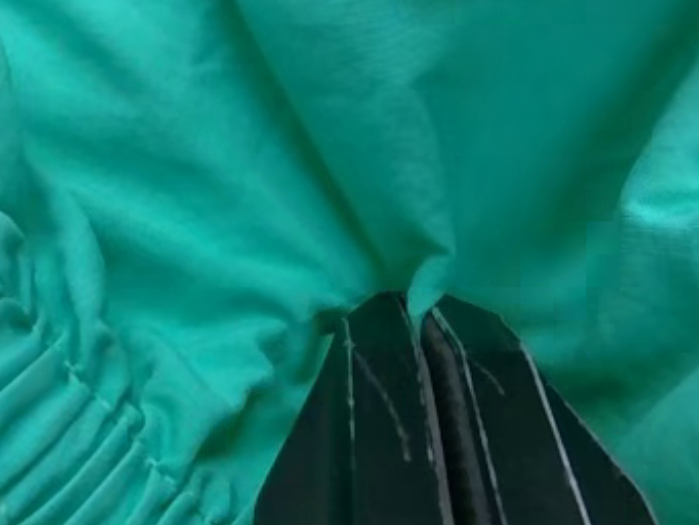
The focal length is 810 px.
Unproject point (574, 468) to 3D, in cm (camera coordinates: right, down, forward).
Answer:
(1.9, 1.7, 6.7)

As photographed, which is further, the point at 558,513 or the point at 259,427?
the point at 259,427

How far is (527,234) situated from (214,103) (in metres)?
0.04

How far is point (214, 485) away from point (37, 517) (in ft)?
0.06

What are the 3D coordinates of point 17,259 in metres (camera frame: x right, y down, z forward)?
(-0.033, 0.000, 0.079)

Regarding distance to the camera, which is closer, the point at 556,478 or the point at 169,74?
the point at 556,478

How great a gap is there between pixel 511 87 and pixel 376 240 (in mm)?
23

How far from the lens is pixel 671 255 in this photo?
8.1 cm

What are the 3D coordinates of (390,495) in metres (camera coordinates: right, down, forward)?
(0.003, 0.018, 0.063)

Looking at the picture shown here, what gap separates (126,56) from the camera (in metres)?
0.09

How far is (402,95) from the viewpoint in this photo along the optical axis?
85 mm

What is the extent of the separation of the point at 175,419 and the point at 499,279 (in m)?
0.04

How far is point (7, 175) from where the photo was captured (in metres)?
0.08

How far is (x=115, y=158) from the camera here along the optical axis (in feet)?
0.30

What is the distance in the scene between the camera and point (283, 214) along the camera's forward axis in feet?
0.31

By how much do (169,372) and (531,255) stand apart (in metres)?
0.04

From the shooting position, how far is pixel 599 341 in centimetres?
8.7

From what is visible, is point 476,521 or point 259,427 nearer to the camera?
point 476,521

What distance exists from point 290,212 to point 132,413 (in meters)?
0.03

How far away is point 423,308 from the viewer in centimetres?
8.3

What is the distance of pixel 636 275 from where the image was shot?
0.275 ft
